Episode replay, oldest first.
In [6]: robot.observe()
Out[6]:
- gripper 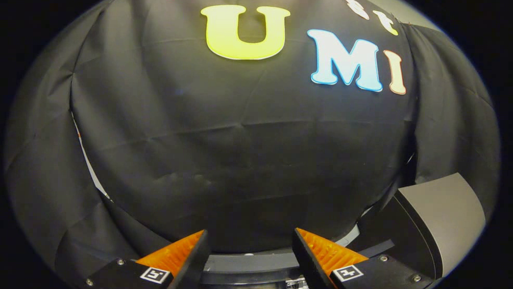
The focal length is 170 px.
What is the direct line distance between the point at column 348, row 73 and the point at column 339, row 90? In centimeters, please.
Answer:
roughly 10 cm
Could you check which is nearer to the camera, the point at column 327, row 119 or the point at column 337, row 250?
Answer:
the point at column 337, row 250
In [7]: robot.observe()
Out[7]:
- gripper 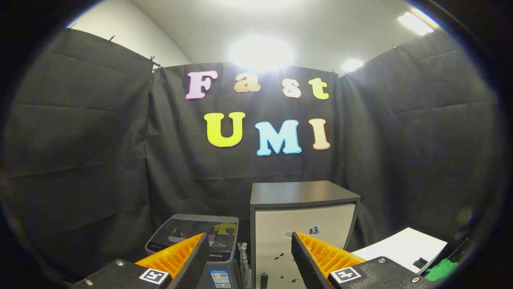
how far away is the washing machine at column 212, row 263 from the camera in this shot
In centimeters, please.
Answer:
roughly 43 cm
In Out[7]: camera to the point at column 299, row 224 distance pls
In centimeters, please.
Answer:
roughly 43 cm
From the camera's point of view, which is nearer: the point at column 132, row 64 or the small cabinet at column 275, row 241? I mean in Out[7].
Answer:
the small cabinet at column 275, row 241
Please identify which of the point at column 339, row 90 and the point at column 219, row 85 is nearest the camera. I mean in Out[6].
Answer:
the point at column 219, row 85
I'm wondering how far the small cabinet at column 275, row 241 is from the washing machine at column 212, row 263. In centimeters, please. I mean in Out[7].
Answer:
roughly 25 cm
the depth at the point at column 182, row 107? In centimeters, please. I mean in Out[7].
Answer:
roughly 123 cm
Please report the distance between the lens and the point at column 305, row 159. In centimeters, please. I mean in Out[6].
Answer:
roughly 67 cm
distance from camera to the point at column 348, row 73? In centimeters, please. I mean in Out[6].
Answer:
roughly 58 cm
